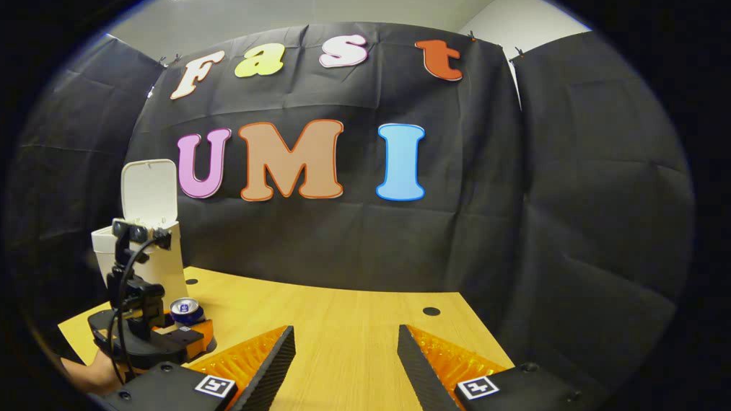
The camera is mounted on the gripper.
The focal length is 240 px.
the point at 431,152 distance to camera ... 74.3 centimetres
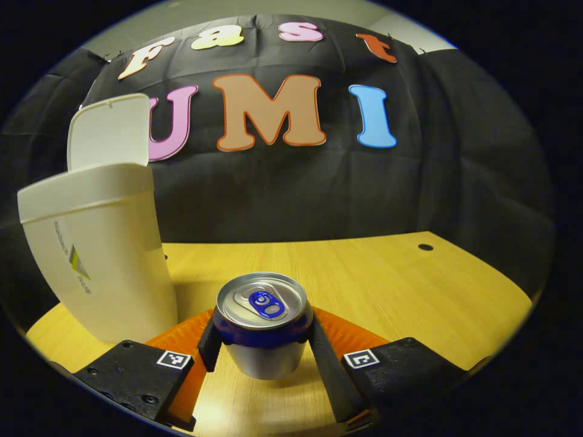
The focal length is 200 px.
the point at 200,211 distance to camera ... 58.5 centimetres
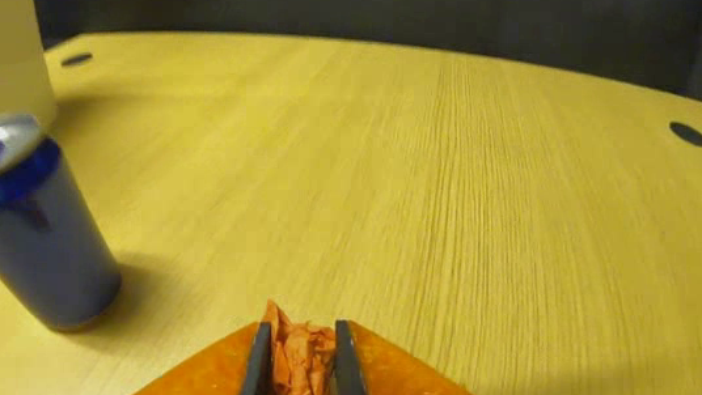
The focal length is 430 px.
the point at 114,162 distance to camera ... 30.4 centimetres
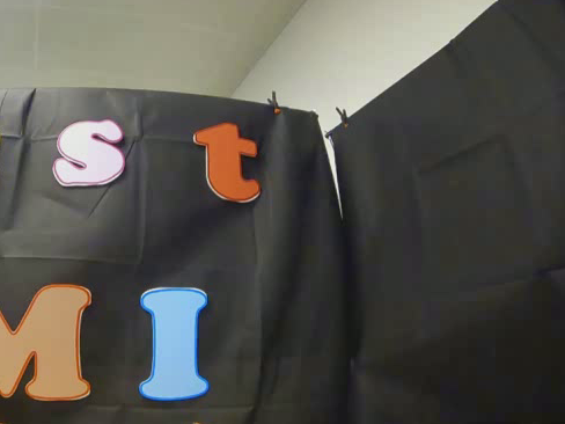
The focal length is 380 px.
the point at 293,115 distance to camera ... 134.6 centimetres
